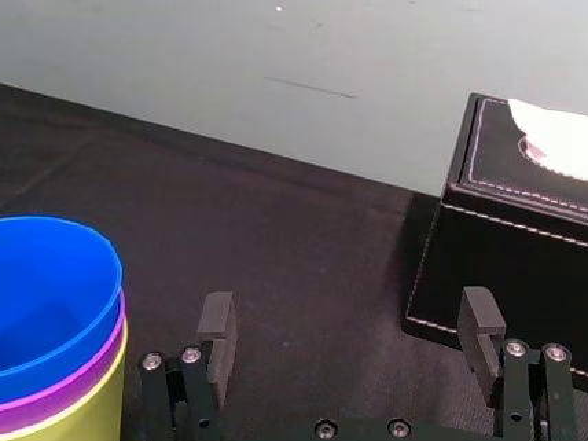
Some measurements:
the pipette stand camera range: Not in frame
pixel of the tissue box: x=583, y=256
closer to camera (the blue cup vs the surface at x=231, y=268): The blue cup
